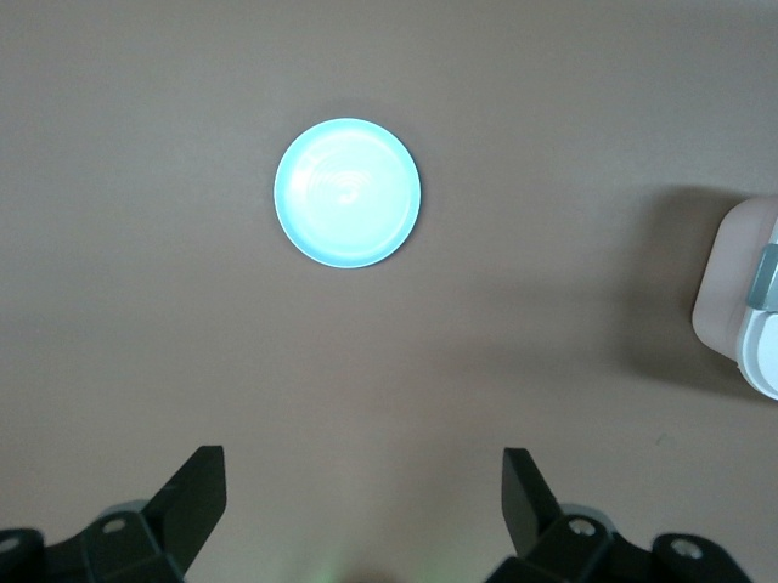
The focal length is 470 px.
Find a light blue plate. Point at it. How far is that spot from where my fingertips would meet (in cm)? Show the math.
Where the fingertips would meet: pixel (363, 474), depth ≈ 16.4 cm
Light blue plate: pixel (348, 192), depth ≈ 59.7 cm
Ahead = object depth − fingertip depth = 59.7 − 16.4 = 43.3 cm
Right of the fingertips ≈ -4.6 cm
Down from the fingertips ≈ -19.4 cm
Total distance = √(ahead² + right² + down²) = √(43.3² + (-4.6)² + (-19.4)²) = 47.7 cm
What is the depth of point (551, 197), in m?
0.60
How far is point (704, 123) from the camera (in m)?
0.57
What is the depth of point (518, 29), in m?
0.57
